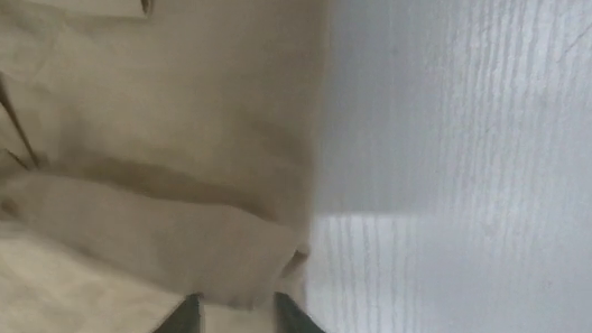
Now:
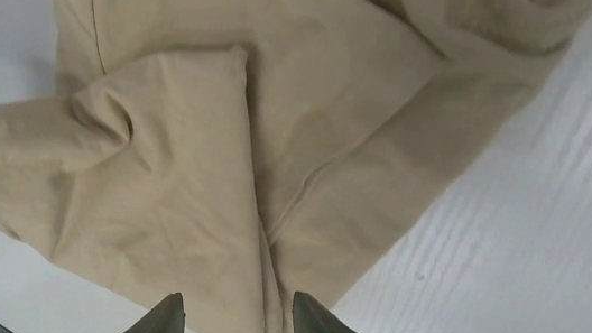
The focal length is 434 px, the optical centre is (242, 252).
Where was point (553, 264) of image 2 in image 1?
[353, 265]
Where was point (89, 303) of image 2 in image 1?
out of view
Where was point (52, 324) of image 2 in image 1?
out of view
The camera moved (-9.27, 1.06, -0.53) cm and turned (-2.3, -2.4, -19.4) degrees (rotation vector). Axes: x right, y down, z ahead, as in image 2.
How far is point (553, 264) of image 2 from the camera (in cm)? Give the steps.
In image 1: (353, 265)
Lens distortion: small
With the camera's turn undone = (353, 265) rotated by (2.3, 2.4, 19.4) degrees = (364, 287)
Shift in x = 364 - 553 = -189 px
Pixels from centre = 364 - 242 = 122 px
Depth = (focal length * move right - pixels from centre * move ahead) / shift = (434 * (-9.27) - 122 * (-0.53)) / (-189) = (-4023.18 - (-64.66)) / (-189) = -3958.52 / (-189) = 20.9 cm
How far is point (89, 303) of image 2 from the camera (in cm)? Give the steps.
In image 1: out of view, so can't triangulate
Estimated depth: about 39.1 cm
